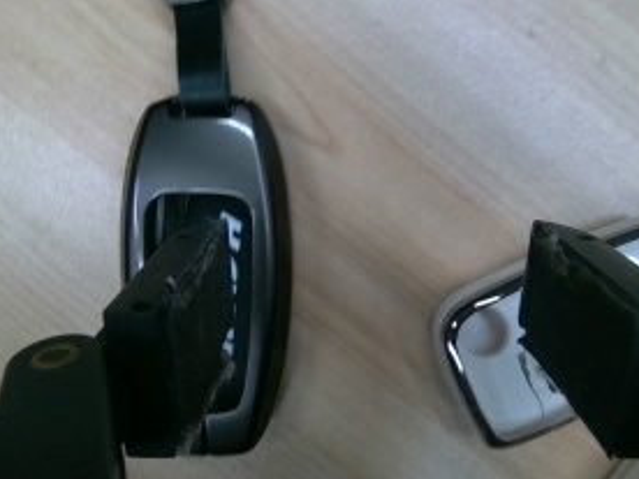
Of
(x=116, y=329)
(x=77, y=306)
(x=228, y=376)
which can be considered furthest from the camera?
(x=77, y=306)

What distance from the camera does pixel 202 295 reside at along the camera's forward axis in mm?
82

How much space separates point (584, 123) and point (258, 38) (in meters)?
0.090

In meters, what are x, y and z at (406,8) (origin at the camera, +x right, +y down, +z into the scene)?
(0.023, -0.061, 0.131)

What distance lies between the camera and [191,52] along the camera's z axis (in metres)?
0.121

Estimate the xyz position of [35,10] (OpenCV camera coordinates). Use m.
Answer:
(-0.075, -0.061, 0.134)

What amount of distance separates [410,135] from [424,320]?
0.050 meters

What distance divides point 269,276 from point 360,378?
4.2 centimetres

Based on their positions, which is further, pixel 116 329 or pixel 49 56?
pixel 49 56

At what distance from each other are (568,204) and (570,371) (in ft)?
0.215

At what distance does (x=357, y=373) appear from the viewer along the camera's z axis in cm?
13.8

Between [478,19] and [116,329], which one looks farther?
[478,19]

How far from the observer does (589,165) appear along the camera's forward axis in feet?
0.433

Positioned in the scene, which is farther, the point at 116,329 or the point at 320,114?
the point at 320,114

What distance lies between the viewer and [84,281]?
0.457 feet

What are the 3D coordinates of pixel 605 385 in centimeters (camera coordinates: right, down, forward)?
(4.2, 2.1, 7.2)

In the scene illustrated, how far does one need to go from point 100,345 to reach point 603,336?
72 mm

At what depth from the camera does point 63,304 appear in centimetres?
14.0

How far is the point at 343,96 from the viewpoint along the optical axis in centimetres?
13.3

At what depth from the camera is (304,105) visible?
134mm

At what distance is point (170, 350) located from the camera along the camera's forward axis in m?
0.069

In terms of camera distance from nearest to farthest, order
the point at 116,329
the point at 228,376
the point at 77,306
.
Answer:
the point at 116,329 < the point at 228,376 < the point at 77,306
